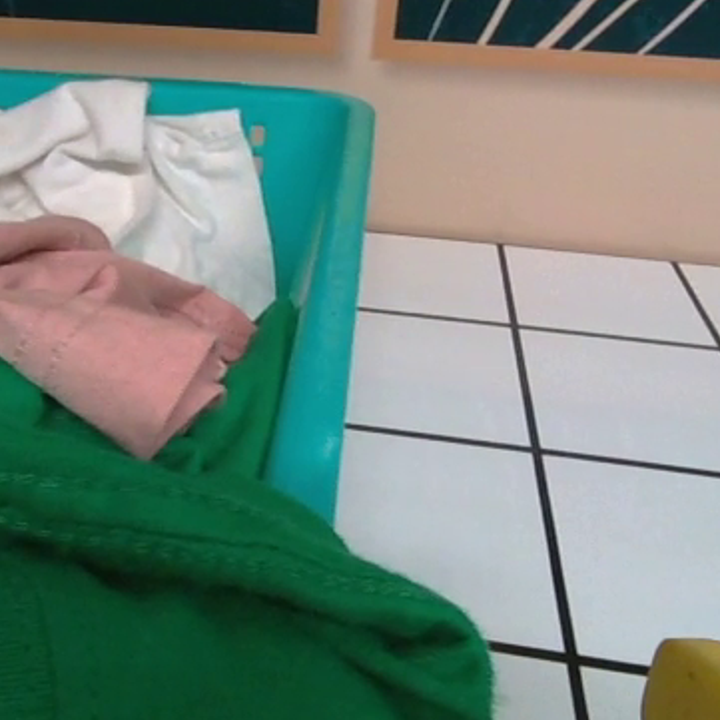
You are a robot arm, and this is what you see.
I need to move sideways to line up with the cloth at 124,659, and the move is 14 millimetres to the left.
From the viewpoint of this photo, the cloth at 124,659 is 83 millimetres away.
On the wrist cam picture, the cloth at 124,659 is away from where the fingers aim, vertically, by 10 millimetres up.
